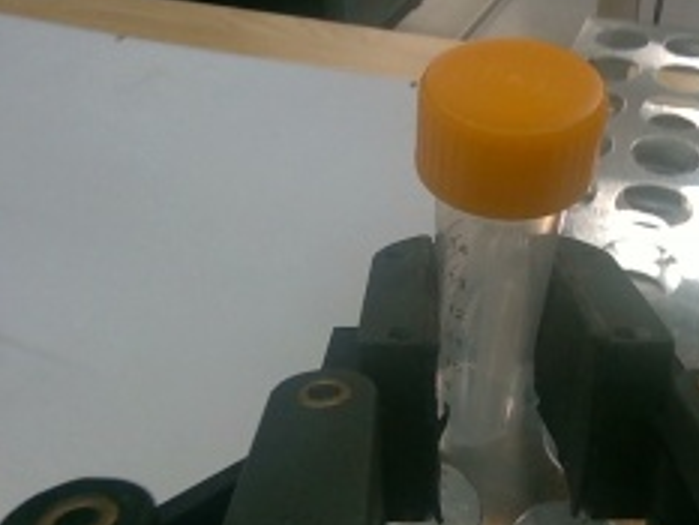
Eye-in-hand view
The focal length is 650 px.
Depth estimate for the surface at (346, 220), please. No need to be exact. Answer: Close to 11in.
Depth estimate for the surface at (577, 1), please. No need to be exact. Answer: Close to 87in.
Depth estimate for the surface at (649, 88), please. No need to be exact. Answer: Close to 8in.
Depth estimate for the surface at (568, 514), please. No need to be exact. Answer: Close to 3in.
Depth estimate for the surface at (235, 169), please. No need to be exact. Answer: Close to 13in.
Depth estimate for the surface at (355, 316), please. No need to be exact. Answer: Close to 9in.
